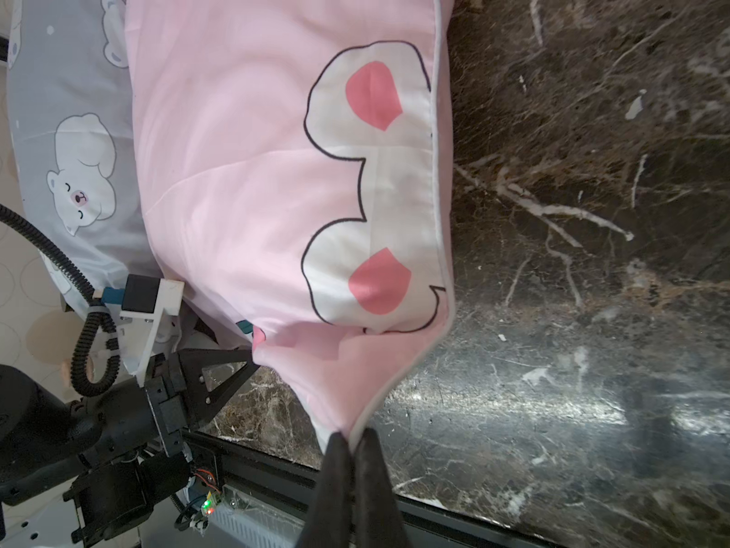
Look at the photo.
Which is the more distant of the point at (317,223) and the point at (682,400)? The point at (682,400).
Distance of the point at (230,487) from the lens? 43.7cm.
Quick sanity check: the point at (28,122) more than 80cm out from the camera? No.
